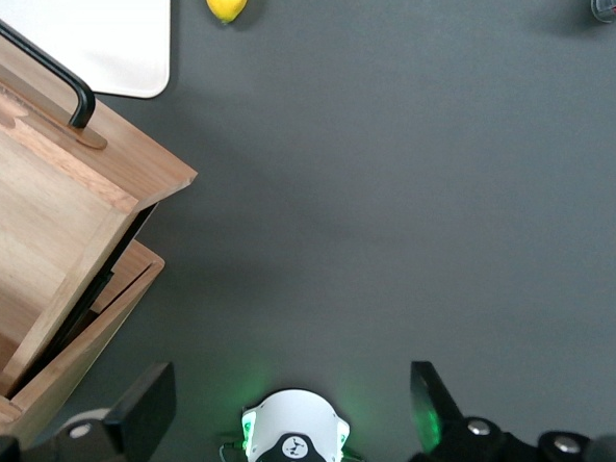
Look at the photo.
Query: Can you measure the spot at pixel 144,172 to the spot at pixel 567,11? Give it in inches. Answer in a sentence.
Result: The 3D distance between the spot at pixel 144,172 and the spot at pixel 567,11 comes to 21.7in.
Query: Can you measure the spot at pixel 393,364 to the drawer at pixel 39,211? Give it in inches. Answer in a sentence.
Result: The 3D distance between the spot at pixel 393,364 and the drawer at pixel 39,211 comes to 21.8in.
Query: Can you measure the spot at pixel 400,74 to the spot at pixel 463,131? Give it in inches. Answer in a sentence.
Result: The 3D distance between the spot at pixel 400,74 and the spot at pixel 463,131 comes to 4.7in.
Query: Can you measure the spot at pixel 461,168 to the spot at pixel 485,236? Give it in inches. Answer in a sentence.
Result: The 3D distance between the spot at pixel 461,168 and the spot at pixel 485,236 comes to 4.5in.
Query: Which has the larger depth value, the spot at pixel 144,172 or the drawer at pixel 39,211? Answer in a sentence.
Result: Of the spot at pixel 144,172 and the drawer at pixel 39,211, the more remote from the camera is the drawer at pixel 39,211.
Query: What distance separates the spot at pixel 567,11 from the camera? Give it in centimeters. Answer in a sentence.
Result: The spot at pixel 567,11 appears at a camera distance of 50.3cm.
